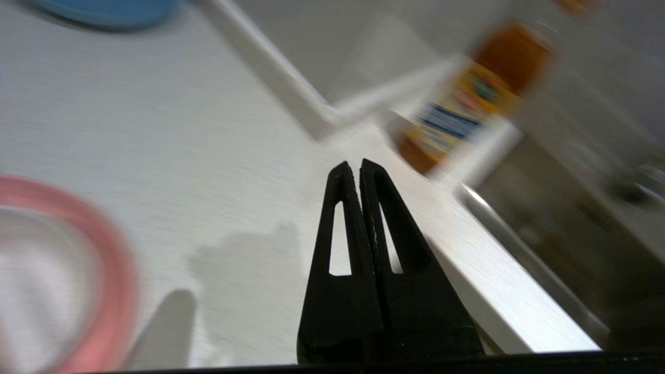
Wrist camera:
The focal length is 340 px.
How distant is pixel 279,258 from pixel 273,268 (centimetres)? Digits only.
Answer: 1.1
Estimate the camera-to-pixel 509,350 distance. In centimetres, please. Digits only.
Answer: 40.5
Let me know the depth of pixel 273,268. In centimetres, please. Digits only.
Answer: 31.7
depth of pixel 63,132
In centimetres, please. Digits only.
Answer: 31.0
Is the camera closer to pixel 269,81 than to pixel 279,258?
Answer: No.
